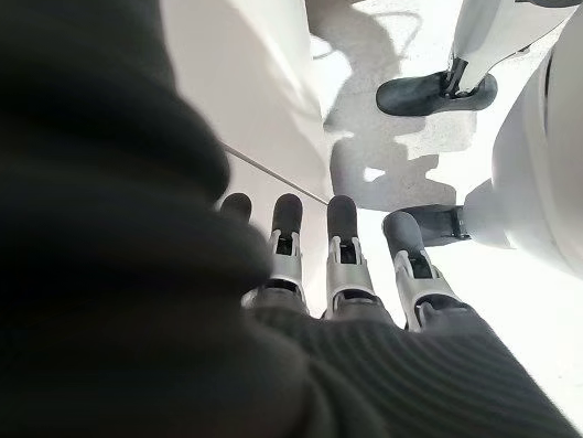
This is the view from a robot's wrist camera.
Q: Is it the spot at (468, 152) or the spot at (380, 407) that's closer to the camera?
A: the spot at (380, 407)
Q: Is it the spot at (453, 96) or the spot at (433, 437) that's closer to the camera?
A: the spot at (433, 437)
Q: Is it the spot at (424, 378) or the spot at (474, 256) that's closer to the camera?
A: the spot at (424, 378)
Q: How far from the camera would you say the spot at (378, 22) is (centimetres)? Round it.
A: 59 cm
